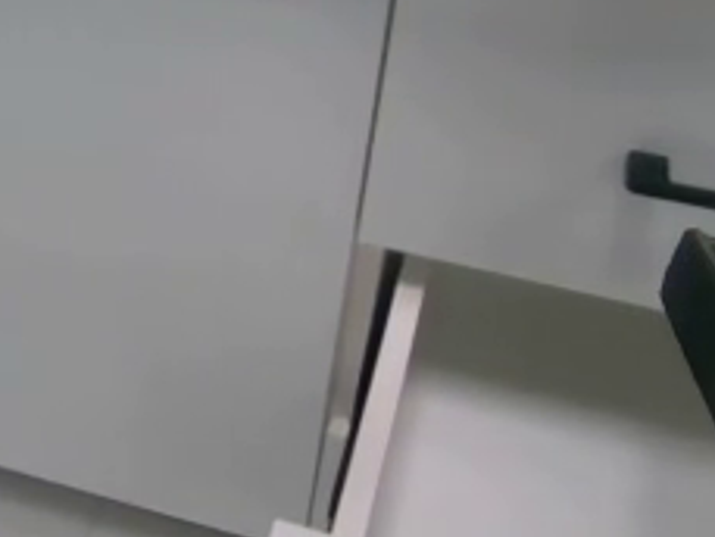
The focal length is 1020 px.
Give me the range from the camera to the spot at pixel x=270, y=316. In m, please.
0.741 meters

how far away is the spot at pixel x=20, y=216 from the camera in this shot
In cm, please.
71.3 centimeters

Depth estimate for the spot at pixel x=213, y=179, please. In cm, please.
65.2 centimeters

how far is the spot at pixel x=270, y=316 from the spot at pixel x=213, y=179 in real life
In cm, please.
13.0 centimeters

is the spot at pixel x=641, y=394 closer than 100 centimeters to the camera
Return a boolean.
True

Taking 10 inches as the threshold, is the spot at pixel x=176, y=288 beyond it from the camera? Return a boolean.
True

